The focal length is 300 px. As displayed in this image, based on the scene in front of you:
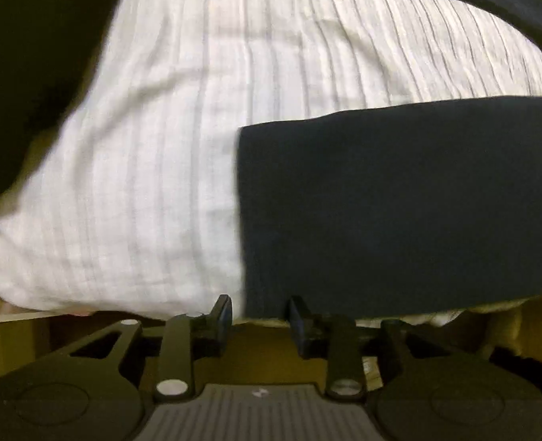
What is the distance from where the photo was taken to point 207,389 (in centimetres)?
6.0

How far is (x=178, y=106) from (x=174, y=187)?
0.211 feet

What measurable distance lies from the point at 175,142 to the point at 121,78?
8.3cm

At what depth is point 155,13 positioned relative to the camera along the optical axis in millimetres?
212

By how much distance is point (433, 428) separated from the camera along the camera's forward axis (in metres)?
0.04

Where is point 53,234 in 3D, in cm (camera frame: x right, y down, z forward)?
(-17.9, 0.9, 19.6)

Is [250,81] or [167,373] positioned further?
[250,81]

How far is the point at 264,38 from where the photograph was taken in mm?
219

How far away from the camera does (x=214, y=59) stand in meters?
0.21

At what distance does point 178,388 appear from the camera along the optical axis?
58mm

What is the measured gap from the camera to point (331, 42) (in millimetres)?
220

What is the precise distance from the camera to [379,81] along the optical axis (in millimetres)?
212

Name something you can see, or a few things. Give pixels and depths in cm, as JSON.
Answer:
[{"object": "striped bedspread", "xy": [137, 167], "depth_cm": 19.7}]

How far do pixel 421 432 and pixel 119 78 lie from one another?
27.5 centimetres

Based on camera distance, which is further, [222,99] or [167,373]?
[222,99]

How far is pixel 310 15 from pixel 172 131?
0.17 m

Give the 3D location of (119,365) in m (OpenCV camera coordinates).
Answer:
(-0.040, 0.038, 0.064)
